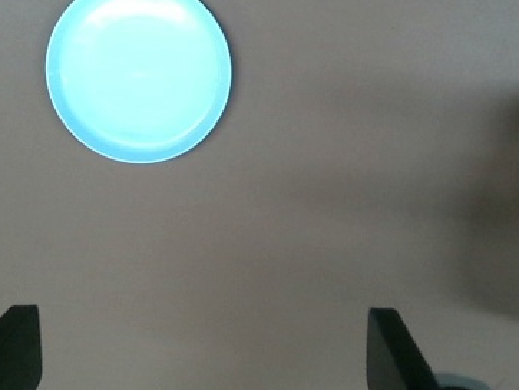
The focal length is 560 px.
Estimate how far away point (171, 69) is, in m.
0.564
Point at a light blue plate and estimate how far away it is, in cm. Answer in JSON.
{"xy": [139, 55], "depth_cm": 56.2}
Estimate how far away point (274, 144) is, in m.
0.582
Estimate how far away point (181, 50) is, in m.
0.560
